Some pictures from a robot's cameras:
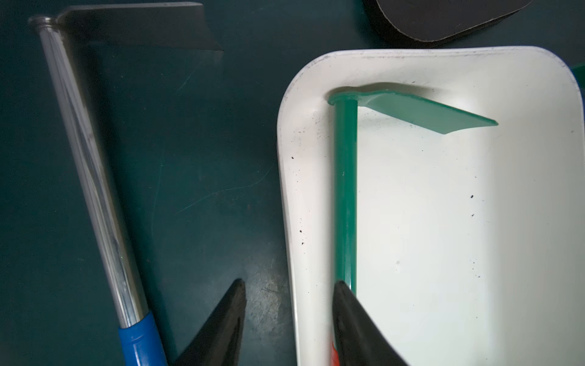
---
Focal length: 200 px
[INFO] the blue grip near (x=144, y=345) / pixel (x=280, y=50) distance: 28.2 centimeters
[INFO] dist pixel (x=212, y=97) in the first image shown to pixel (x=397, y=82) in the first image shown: 17.6 centimeters
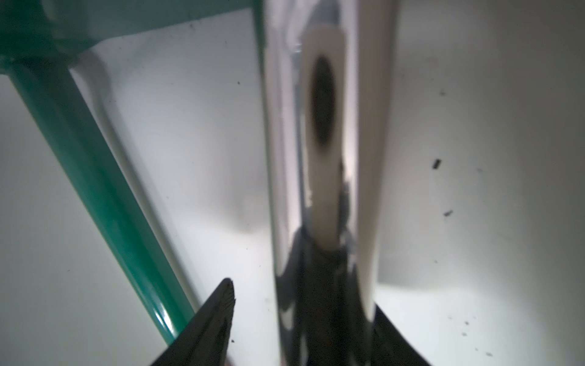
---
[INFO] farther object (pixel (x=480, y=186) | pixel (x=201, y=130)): pixel (x=201, y=130)
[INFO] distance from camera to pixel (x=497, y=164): 6.6 centimeters
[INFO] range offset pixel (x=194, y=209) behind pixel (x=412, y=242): 3.5 centimeters
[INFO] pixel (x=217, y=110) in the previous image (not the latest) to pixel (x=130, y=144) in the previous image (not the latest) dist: 8.5 centimeters
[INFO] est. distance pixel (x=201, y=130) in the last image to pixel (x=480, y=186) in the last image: 11.4 centimeters
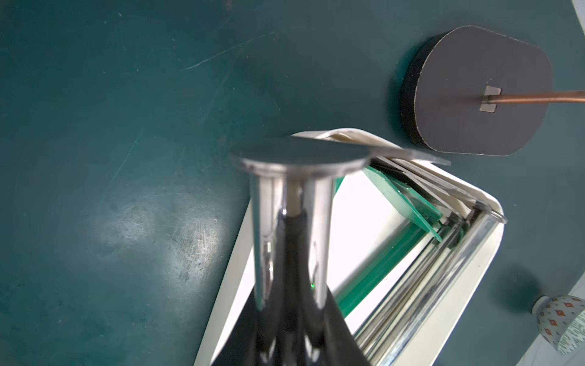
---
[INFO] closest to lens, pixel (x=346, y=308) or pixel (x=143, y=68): pixel (x=143, y=68)
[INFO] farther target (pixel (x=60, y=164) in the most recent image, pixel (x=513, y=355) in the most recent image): pixel (x=513, y=355) in the most recent image
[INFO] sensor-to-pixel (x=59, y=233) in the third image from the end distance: 18.4 centimeters
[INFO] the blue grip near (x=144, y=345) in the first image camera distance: 17.4 centimeters
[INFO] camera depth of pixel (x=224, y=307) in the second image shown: 8.1 centimeters
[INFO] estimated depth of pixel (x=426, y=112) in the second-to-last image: 6.8 centimeters
